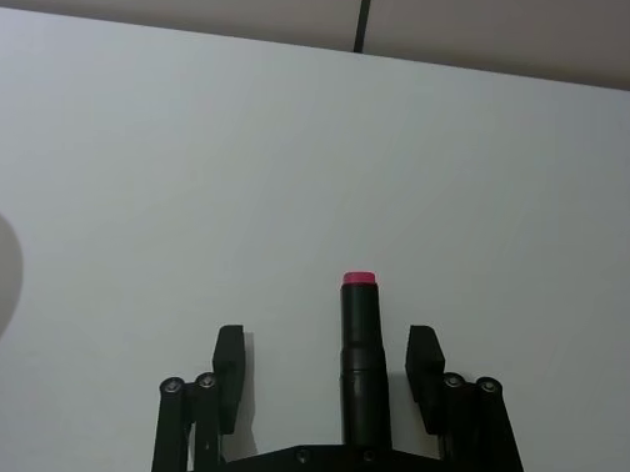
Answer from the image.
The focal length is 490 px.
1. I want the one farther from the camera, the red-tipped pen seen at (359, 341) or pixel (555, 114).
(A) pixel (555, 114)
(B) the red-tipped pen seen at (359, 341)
(A)
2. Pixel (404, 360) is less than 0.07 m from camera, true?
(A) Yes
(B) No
(B)
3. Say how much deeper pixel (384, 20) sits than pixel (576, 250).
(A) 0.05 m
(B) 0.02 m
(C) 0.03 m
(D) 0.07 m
(A)
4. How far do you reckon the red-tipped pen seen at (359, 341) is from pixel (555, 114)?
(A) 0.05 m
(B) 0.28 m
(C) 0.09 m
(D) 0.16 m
(D)
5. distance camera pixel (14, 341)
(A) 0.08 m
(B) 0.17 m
(B)
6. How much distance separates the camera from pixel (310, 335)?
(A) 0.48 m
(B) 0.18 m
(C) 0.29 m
(B)
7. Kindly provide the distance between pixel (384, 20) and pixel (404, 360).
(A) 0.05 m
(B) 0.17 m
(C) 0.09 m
(B)
